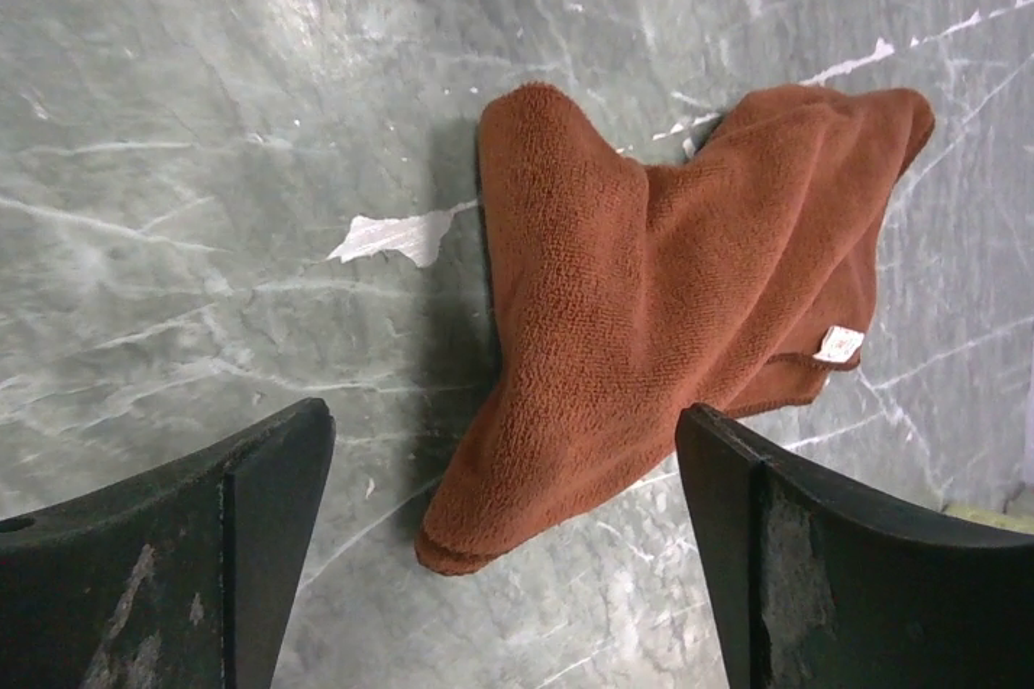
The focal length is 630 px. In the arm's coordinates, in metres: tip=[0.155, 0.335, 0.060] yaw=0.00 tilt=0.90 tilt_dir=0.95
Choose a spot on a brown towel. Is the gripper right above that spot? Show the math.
Brown towel: at (679, 275)
Going straight down, the gripper lands at: (405, 375)
Error right in the picture ≈ 0.076 m
Error up in the picture ≈ 0.029 m
Picture right, in the arm's axes = (cos(yaw), sin(yaw)) = (cos(0.00), sin(0.00)) = (1.000, 0.000)
Picture up, in the arm's axes = (-sin(yaw), cos(yaw)) = (0.000, 1.000)
Move = error right · picture right + error up · picture up = 0.076 · (1.000, 0.000) + 0.029 · (0.000, 1.000) = (0.076, 0.029) m
New position = tip + move = (0.155, 0.335) + (0.076, 0.029) = (0.231, 0.364) m
Distance to move = √(0.076² + 0.029²) = 0.081 m
Lined up (within 0.02 m)? 0.081 ≥ 0.02, so no
